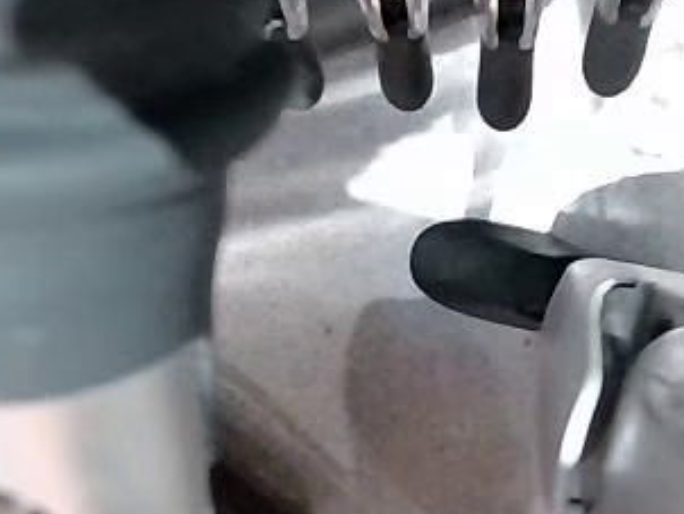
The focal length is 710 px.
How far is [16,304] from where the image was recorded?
8.0 cm

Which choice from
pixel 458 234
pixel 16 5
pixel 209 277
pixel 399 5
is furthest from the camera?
pixel 458 234

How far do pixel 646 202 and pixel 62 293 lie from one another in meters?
0.540

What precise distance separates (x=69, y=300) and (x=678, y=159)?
546 mm

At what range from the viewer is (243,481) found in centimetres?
65.2

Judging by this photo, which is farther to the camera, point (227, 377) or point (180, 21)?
point (227, 377)

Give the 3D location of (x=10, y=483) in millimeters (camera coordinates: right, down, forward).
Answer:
(-43, 30, 98)

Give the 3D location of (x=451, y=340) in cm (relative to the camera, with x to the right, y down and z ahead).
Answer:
(9.3, 7.1, 59.5)

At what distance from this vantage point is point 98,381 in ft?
0.296

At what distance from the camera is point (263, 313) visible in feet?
2.069

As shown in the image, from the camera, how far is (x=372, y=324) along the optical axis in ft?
1.993

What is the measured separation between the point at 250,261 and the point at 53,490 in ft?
1.734

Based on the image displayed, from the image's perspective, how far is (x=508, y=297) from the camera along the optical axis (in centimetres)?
53.6

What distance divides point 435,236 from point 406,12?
0.389 meters

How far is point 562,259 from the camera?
533 mm

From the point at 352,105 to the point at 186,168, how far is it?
518 mm

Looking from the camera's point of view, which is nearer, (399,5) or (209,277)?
(209,277)

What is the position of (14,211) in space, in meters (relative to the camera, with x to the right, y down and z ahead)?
(-0.031, -0.004, 0.072)

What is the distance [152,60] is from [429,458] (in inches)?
23.03

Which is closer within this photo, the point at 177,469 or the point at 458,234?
the point at 177,469

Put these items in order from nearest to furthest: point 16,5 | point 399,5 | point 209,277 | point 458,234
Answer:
point 16,5, point 209,277, point 399,5, point 458,234

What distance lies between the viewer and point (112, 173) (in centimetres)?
7.2

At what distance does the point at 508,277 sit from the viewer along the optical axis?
537 millimetres
